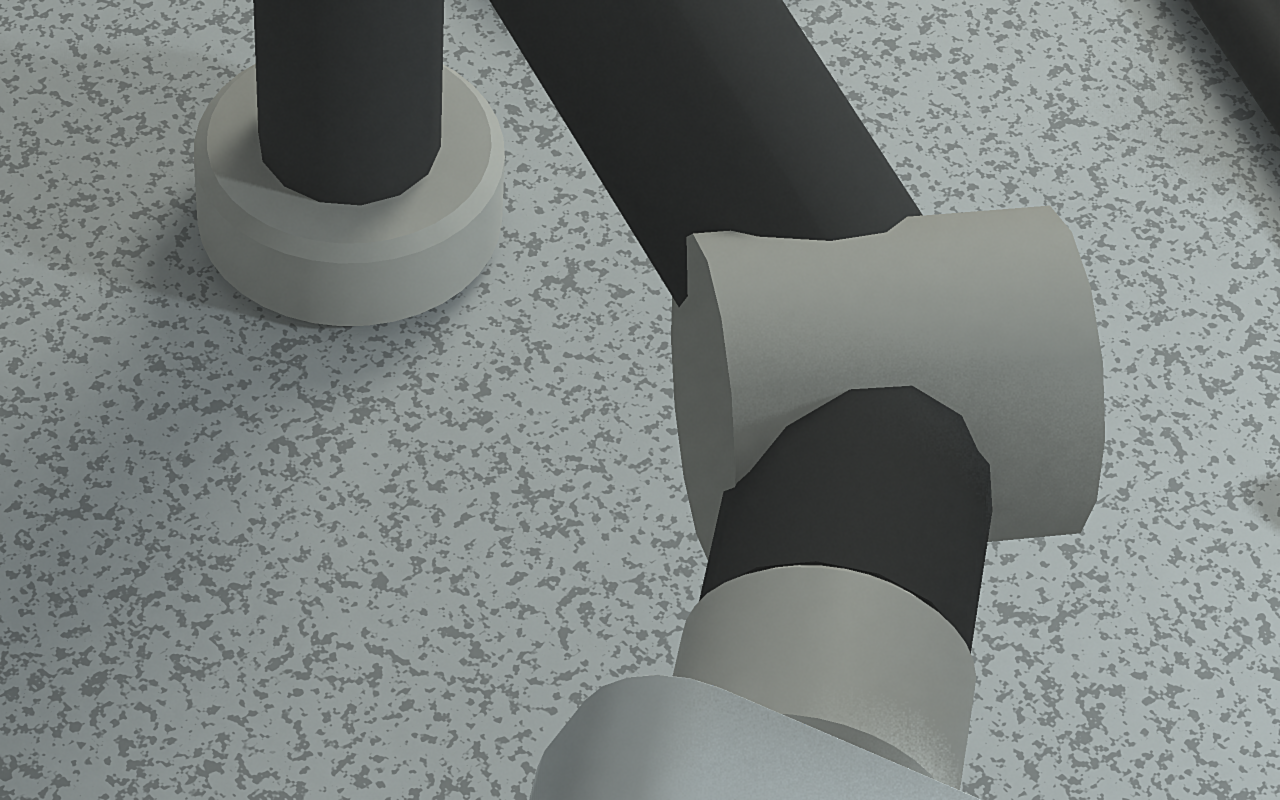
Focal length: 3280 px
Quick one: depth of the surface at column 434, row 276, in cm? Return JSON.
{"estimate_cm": 95.0}

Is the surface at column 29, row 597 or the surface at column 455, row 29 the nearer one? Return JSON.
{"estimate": "surface at column 29, row 597"}

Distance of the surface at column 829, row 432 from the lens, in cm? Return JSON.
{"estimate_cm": 63.5}

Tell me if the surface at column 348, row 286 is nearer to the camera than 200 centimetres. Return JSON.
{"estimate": true}

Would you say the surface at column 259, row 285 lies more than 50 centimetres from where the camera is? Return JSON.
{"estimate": true}

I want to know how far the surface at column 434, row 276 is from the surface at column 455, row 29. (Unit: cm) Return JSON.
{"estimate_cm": 12.3}

